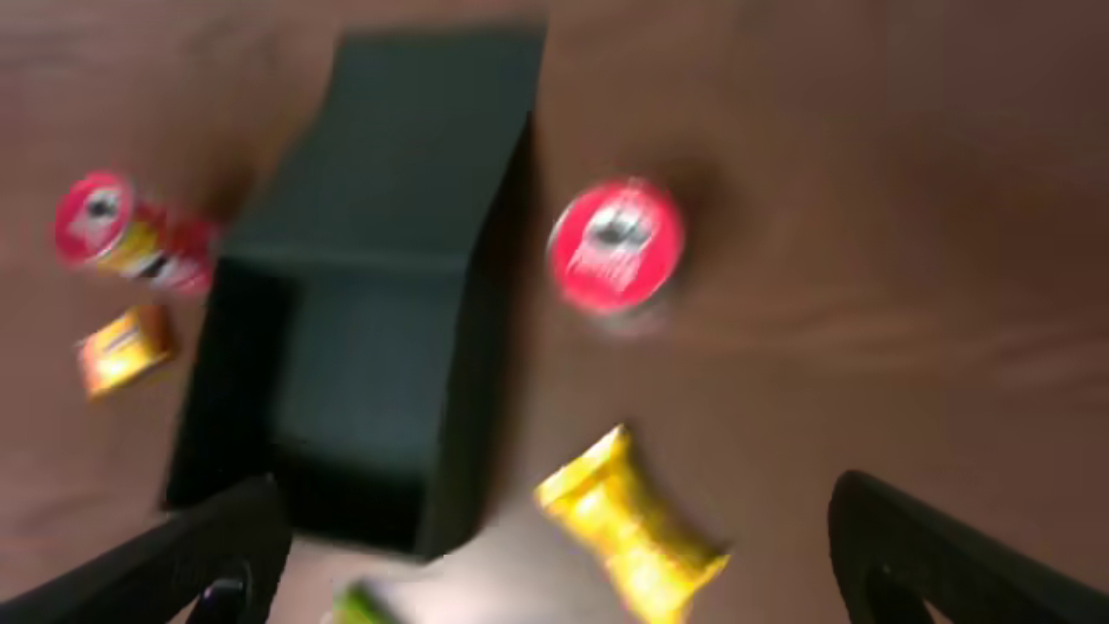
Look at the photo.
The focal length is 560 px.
Question: Is the lid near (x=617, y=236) too wide to fit between the fingers when they open to 1 inch?
Answer: Yep.

Question: Tell me whether the lid needs to go down or up in the image to reach the small wrapper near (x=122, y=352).
Answer: Down.

Question: The small wrapper stays put while the lid is moved to it. Is that move closer to the camera or farther from the camera?
Answer: Farther.

Question: Which side of the small wrapper is the lid on in the image, left or right?
Answer: Right.

Question: Up or down in the image: which way must the red can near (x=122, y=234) move to reach the small wrapper?
Answer: Down.

